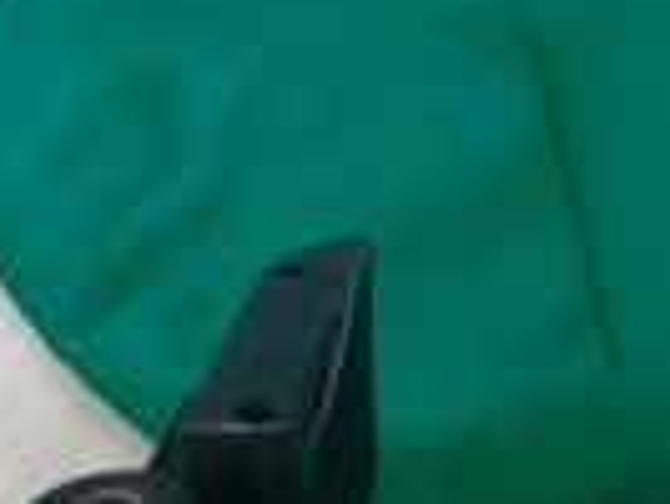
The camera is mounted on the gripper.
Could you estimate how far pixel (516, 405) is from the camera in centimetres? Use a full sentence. The distance between the lens and pixel (516, 405) is 14.7 centimeters.
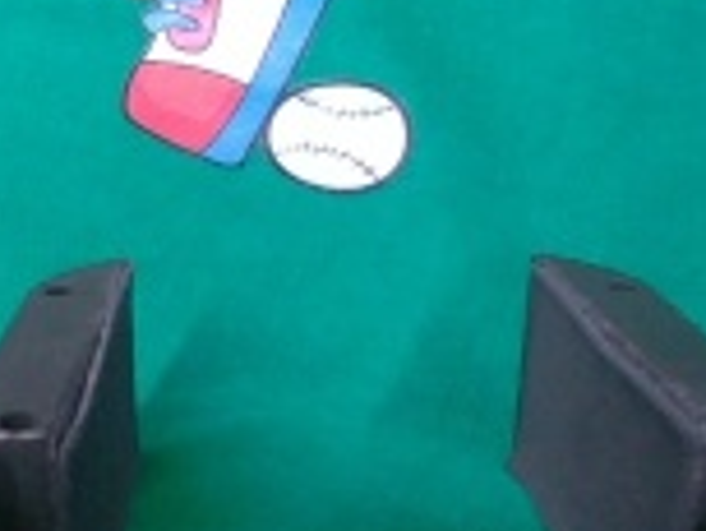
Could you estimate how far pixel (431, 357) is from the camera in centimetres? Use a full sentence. The distance between the lens and pixel (431, 357) is 11.5 centimeters.
